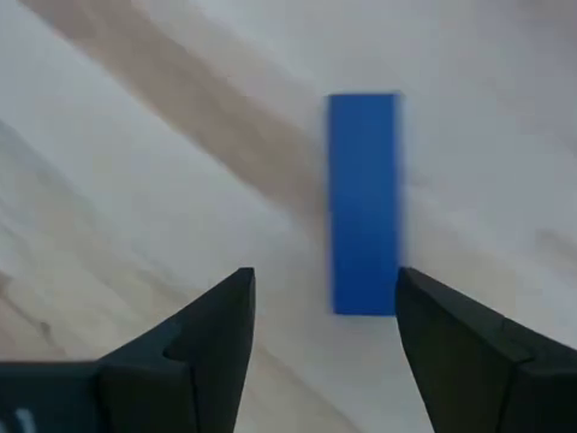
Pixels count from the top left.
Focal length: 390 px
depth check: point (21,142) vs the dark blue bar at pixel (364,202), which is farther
point (21,142)
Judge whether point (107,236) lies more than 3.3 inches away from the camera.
yes
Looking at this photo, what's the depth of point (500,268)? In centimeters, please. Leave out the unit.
13.7
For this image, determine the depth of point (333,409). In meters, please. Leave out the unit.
0.141
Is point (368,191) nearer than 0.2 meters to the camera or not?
yes
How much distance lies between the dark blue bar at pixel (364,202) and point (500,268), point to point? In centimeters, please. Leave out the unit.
5.6
